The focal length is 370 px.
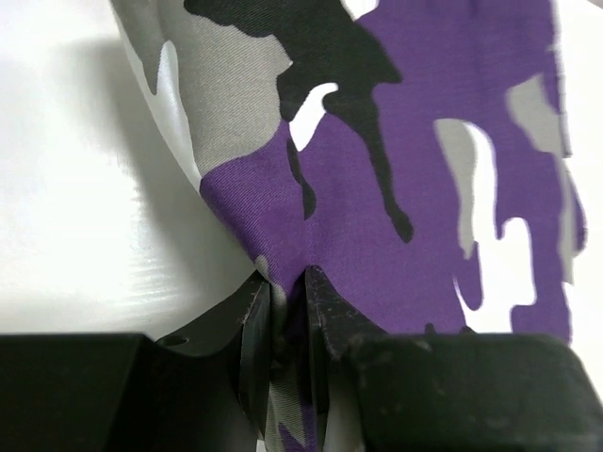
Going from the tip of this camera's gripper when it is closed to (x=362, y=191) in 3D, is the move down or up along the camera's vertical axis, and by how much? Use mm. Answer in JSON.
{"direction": "up", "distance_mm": 34}

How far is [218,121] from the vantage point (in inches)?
4.88

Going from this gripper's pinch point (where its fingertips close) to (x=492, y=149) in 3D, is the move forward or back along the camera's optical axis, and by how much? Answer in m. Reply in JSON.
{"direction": "forward", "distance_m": 0.047}

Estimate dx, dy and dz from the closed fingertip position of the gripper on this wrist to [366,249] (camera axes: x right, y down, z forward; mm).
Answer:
(33, -8, 11)

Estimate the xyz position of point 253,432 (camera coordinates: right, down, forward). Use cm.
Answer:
(-1.2, 4.7, 8.6)

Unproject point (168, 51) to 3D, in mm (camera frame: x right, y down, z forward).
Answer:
(-44, -58, 119)

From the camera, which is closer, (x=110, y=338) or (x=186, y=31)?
(x=110, y=338)

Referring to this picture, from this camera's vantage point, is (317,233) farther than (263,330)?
Yes

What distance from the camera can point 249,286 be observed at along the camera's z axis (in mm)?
116

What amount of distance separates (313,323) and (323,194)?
0.074 m

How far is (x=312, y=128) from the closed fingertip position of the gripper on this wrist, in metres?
0.059

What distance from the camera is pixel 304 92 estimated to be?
148 mm

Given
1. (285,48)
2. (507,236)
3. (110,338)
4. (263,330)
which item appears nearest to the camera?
(110,338)

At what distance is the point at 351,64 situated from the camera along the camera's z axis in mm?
158

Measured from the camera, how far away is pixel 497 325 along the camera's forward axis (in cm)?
20.5

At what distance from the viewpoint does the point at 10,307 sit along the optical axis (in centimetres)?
13.6

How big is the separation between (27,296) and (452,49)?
215 millimetres

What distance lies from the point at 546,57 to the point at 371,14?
0.113m

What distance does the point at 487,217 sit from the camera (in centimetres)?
19.9

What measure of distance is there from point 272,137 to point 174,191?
0.190ft

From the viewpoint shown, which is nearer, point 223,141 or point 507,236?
point 223,141

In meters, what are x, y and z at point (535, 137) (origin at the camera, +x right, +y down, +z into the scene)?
(0.131, -0.053, 0.206)

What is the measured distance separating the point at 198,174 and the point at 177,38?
45 millimetres

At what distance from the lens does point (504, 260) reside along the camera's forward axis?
206mm

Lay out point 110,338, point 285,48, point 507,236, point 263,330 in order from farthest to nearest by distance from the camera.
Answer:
point 507,236 → point 285,48 → point 263,330 → point 110,338

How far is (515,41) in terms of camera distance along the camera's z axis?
0.642 ft
